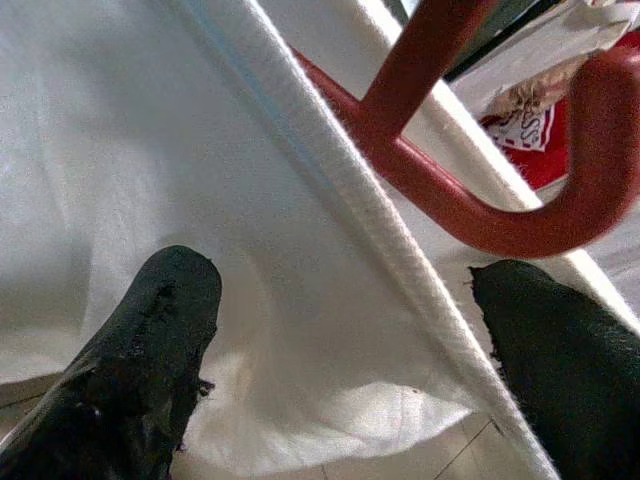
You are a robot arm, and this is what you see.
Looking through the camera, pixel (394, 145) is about 75 millimetres away.
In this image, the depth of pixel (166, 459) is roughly 65 millimetres.
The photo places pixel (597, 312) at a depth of 71 millimetres.
